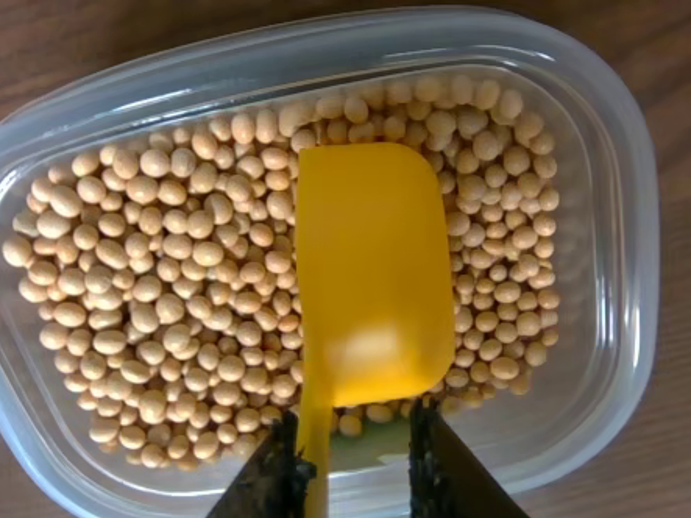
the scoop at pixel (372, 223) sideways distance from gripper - Right: 6 mm.
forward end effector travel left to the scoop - 27 mm.
